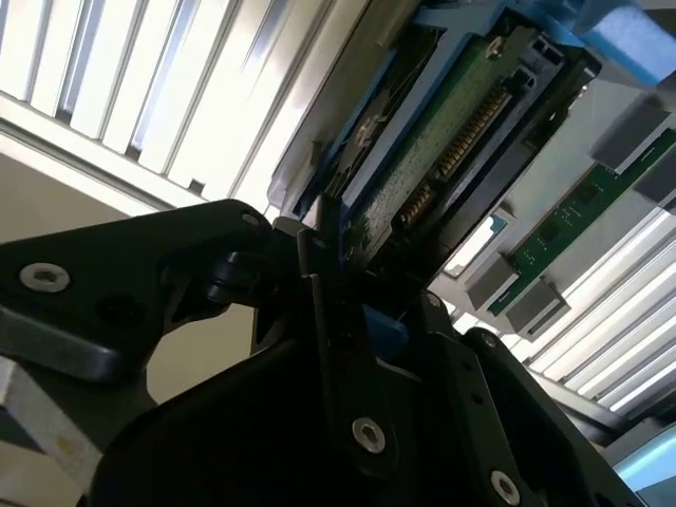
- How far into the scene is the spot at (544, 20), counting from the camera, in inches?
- About 3.9 inches
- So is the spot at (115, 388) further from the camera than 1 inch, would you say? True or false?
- True
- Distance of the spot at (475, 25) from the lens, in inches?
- About 4.4 inches
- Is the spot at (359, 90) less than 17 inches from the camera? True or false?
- True
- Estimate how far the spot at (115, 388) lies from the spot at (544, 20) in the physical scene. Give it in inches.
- About 4.7 inches
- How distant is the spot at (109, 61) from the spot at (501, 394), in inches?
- About 9.7 inches
